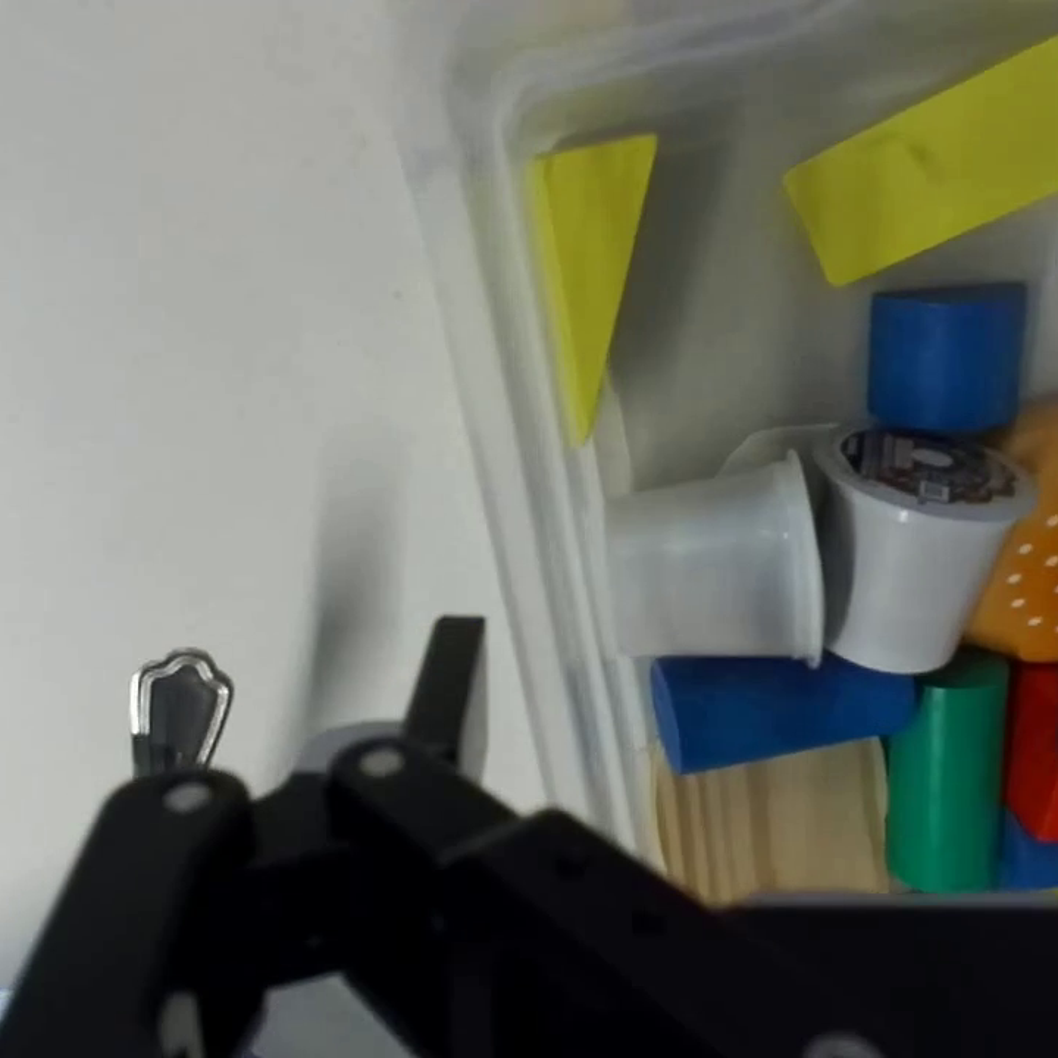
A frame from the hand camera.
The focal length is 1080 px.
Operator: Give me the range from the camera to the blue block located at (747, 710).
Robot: 0.256 m
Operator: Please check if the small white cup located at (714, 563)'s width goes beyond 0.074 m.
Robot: No
